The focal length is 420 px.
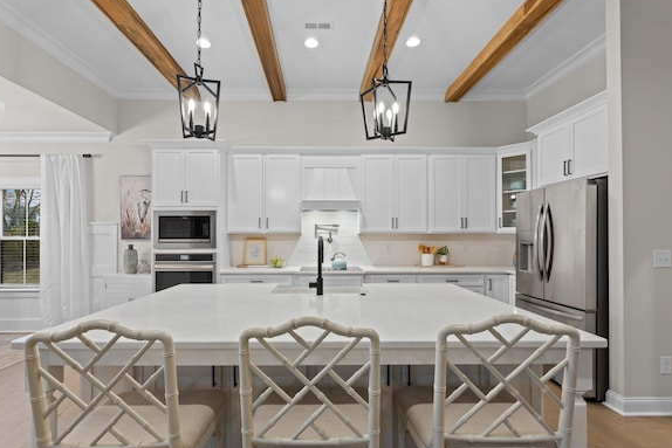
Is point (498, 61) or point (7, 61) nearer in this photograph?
point (7, 61)

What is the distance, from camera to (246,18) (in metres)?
3.31

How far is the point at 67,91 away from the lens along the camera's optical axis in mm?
4219

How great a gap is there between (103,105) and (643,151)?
529 centimetres

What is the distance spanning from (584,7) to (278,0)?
7.92ft

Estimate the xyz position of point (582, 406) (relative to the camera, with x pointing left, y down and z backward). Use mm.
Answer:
(-882, 655, -1531)

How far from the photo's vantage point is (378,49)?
149 inches

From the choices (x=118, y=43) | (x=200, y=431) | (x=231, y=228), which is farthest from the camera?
(x=231, y=228)

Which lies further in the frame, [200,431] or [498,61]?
[498,61]

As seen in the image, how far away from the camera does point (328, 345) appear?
57.5 inches

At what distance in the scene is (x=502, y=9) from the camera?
3.40 meters

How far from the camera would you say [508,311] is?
6.73ft

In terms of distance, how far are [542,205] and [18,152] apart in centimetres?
604

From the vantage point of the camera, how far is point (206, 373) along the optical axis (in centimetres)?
197

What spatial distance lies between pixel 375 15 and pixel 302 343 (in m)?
3.02

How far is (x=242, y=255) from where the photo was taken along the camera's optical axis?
17.1 feet

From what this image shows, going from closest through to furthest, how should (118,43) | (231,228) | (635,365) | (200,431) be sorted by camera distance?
(200,431)
(635,365)
(118,43)
(231,228)

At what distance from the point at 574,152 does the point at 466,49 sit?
4.57 ft

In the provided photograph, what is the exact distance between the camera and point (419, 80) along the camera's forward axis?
4.89 meters

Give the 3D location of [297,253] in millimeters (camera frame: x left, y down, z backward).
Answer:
(477, 366, -5254)

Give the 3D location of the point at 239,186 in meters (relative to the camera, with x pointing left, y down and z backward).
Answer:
(1.13, -0.44, -4.93)

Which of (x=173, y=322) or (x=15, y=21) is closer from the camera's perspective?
(x=173, y=322)

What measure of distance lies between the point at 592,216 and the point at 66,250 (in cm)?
554
